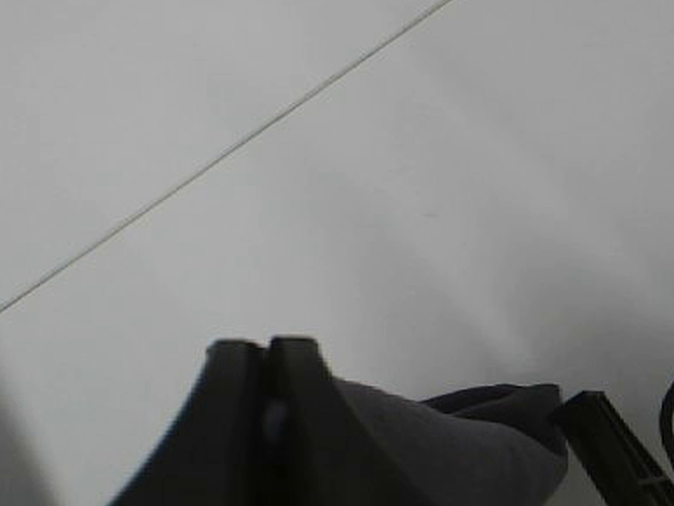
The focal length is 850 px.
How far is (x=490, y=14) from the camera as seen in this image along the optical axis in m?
0.57

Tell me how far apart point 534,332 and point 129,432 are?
24.7cm

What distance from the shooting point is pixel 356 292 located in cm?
52.3

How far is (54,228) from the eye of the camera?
608 mm

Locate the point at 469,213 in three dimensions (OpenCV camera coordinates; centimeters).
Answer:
(7.9, -2.4, 52.3)

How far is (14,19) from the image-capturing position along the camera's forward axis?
27.96 inches

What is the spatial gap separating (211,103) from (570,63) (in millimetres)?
246

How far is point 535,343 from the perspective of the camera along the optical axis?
483mm

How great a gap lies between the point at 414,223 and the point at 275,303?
99mm

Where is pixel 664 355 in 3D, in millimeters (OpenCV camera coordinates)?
(165, 51, 463)

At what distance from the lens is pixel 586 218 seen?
0.50 m

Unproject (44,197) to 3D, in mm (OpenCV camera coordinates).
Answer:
(-218, -41, 622)

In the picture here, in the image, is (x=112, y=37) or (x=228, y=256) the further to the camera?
(x=112, y=37)

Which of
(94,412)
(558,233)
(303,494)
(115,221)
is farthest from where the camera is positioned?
(115,221)

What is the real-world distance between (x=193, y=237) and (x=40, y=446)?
6.41 inches

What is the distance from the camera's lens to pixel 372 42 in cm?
59.2

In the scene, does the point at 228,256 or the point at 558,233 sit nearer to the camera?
the point at 558,233

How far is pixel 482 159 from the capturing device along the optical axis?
53.4 centimetres

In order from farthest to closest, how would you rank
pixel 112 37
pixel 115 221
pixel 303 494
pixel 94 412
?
pixel 112 37
pixel 115 221
pixel 94 412
pixel 303 494

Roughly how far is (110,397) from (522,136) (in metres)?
0.30

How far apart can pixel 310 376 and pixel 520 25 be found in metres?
0.50

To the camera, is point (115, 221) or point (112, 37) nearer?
point (115, 221)

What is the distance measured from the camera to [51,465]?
1.758 ft
